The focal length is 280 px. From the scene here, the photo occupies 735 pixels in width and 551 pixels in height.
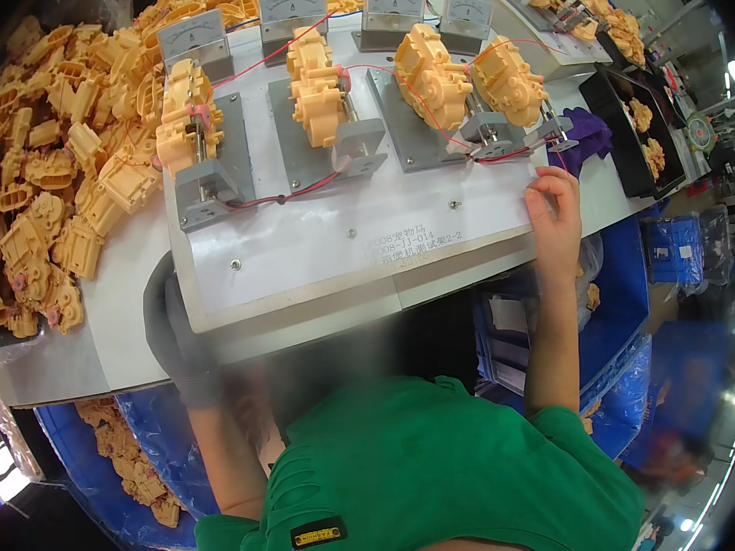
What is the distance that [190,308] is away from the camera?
200mm

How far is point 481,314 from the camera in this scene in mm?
647

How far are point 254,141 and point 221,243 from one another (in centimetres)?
9.4

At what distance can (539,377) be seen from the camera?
0.308 meters

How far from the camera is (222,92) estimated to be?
20.6 centimetres

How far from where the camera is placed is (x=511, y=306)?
51.8 cm

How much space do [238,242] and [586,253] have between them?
88.9 cm

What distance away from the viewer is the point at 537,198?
9.44 inches

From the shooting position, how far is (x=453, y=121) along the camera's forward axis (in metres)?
0.187

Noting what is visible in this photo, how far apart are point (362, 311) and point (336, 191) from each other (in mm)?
138

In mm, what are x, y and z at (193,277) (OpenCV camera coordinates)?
(-143, 2, 202)

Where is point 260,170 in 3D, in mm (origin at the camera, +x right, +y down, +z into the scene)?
(-90, -88, 215)

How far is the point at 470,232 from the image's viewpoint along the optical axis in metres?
0.249

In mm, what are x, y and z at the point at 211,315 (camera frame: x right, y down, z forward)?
(-127, 33, 204)

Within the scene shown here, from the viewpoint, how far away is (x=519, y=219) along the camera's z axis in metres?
0.260

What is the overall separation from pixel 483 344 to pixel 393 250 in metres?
0.541
